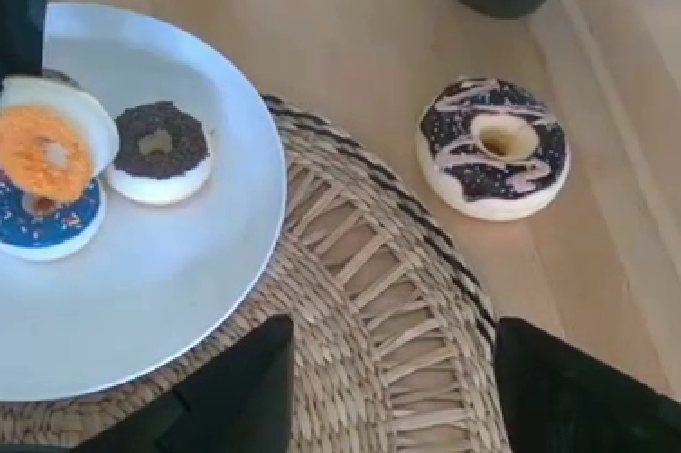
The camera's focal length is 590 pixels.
1. If this photo were rotated 180 degrees, which side of the blue sprinkled donut at (33, 222) would the chocolate-topped donut at (492, 138) be on: left or right?
left
2. If you numbered the chocolate-topped donut at (492, 138) and the orange-crumbed donut at (33, 132) from right to left, which would get number 1: the orange-crumbed donut at (33, 132) or the chocolate-topped donut at (492, 138)?
the chocolate-topped donut
3. Would a rightward sideways sweep of the gripper, in the camera's view, be the direction that could clip the orange-crumbed donut at (33, 132)?
no
4. Nudging the blue sprinkled donut at (33, 222) sideways with fingers on its right side in the camera's view: toward the gripper or away from the gripper?
away from the gripper
